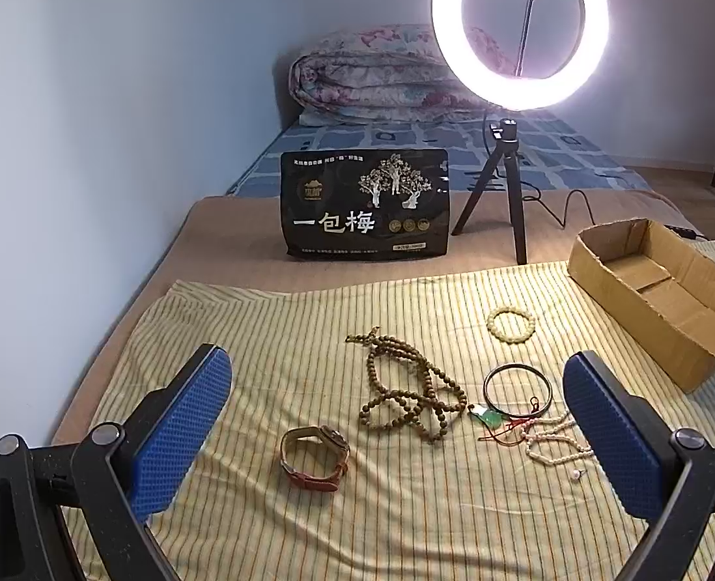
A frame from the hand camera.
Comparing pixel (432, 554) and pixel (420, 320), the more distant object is pixel (420, 320).
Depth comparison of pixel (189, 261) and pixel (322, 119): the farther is pixel (322, 119).
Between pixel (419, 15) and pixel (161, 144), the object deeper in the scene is pixel (419, 15).
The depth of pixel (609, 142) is 163.2cm.
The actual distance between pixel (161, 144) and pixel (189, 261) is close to 20.4cm.
